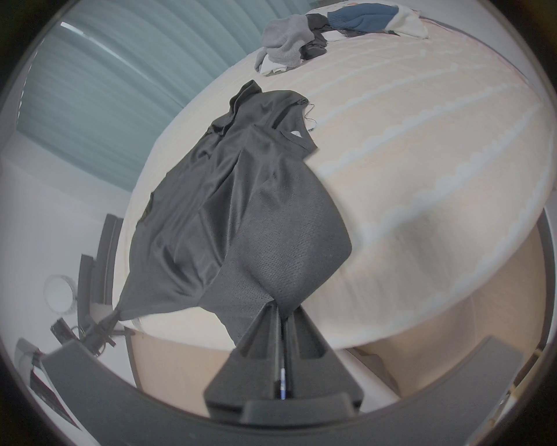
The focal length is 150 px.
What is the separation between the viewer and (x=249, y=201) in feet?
0.503

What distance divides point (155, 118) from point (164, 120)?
0.094m

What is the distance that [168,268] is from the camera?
197mm

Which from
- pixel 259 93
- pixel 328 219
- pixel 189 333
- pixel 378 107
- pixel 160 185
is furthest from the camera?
pixel 160 185

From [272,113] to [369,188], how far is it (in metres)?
0.174

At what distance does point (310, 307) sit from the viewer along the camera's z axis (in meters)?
0.114

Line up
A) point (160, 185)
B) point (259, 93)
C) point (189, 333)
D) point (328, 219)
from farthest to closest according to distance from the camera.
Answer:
point (160, 185), point (259, 93), point (189, 333), point (328, 219)

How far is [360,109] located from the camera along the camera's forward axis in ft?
0.473

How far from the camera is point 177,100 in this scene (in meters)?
1.014

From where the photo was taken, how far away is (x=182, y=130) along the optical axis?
516mm

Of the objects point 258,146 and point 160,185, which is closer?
point 258,146

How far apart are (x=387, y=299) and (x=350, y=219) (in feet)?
0.227

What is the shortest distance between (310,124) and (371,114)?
7.8 centimetres

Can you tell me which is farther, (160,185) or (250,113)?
(160,185)

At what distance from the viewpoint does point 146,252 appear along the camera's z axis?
0.889 feet

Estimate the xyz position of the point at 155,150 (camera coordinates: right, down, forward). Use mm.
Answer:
(-842, -496, 788)

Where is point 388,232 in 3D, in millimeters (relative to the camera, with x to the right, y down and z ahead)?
(87, 7, 102)

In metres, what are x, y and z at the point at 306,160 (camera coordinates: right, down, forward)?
(0.032, -0.070, 0.159)

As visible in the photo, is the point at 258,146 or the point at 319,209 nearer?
the point at 319,209

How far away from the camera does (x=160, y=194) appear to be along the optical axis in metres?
0.349

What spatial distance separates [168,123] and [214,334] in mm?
1906

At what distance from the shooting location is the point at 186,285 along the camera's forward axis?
0.573ft

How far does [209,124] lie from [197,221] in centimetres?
32.1
